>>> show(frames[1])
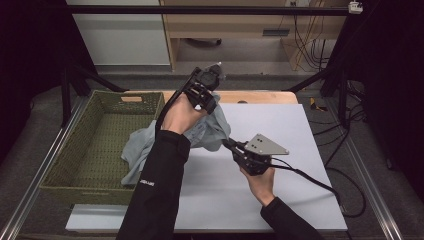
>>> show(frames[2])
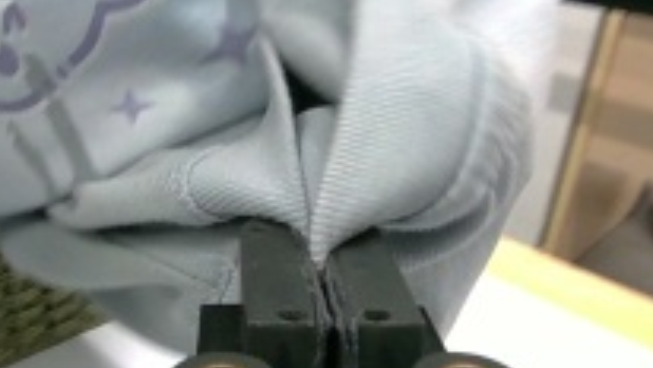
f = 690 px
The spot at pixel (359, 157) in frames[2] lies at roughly 10 cm from the camera.
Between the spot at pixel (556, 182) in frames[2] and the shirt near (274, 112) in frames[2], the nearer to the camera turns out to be the shirt near (274, 112) in frames[2].
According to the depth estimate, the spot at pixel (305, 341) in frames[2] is 8 cm from the camera.
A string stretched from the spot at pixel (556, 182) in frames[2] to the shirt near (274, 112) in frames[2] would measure 147 cm.
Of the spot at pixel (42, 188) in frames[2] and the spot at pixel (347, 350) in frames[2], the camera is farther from the spot at pixel (42, 188) in frames[2].
